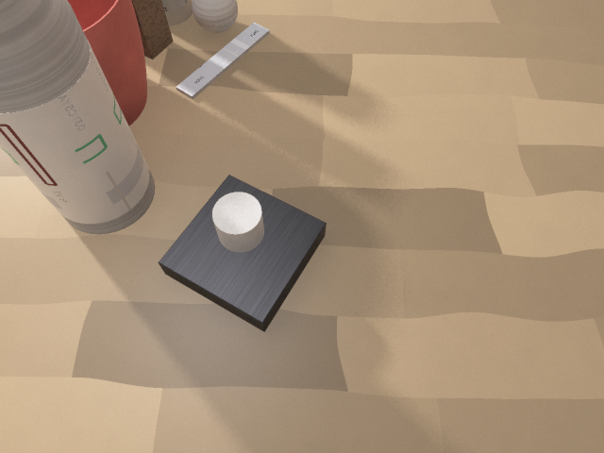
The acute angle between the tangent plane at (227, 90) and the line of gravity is 90 degrees.
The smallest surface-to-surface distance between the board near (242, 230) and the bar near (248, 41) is 96 mm.
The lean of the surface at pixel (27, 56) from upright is 27 degrees.
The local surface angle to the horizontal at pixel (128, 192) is 90 degrees.
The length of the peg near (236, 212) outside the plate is 24 mm.
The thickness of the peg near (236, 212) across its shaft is 30 mm.
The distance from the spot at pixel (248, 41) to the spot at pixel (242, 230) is 217 mm.
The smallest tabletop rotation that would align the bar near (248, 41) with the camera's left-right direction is 54 degrees.
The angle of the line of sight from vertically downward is 29 degrees.
